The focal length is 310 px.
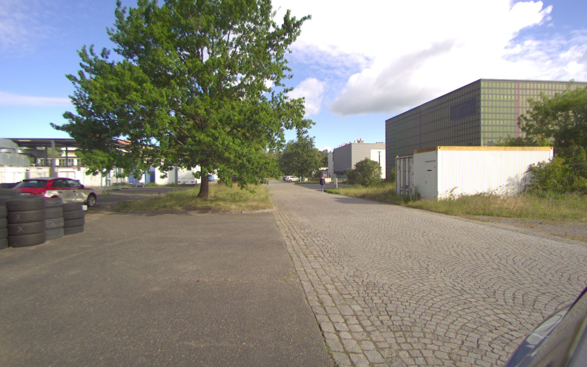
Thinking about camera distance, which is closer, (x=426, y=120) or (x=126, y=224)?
(x=126, y=224)

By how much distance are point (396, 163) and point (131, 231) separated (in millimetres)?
16023

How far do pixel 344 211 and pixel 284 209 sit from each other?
10.3ft

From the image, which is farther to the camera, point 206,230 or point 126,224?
point 126,224

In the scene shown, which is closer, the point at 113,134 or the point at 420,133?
the point at 113,134

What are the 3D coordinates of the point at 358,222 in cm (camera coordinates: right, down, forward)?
(212, 122, 1032)

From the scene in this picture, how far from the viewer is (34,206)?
692cm

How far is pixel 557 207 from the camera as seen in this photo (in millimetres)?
11842

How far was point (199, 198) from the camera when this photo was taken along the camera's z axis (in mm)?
15789

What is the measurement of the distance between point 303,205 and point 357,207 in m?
2.94

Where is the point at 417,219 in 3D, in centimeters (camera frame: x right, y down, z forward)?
(410, 115, 1049)

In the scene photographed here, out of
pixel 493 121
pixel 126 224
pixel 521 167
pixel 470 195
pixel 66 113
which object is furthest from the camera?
pixel 493 121

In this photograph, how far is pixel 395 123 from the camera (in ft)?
163

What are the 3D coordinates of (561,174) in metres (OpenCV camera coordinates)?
(12.72, -0.42, 15.08)

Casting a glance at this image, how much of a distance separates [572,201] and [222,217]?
46.1ft

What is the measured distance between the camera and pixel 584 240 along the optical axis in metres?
6.97

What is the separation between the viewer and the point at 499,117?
30637mm

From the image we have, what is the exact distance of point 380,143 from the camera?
242ft

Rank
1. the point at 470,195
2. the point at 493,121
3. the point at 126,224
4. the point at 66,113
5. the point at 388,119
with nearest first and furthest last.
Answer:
the point at 126,224, the point at 66,113, the point at 470,195, the point at 493,121, the point at 388,119

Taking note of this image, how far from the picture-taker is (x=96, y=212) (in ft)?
43.7

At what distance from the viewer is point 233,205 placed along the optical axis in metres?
14.2

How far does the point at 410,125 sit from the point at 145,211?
40.2 metres

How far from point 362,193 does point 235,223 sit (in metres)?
13.8
